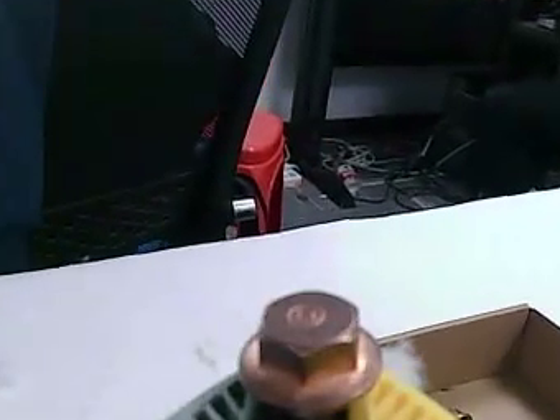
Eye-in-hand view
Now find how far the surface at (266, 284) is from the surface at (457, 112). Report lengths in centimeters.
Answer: About 187.0 cm.
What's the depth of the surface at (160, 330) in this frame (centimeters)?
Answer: I'd say 46.9 cm.
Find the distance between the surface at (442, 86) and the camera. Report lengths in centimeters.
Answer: About 244.1 cm from the camera.
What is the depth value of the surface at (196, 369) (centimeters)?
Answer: The surface at (196, 369) sits about 44.0 cm away.
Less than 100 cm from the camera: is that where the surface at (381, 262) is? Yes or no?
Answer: Yes
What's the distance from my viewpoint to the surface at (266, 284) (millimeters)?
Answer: Roughly 526 mm.
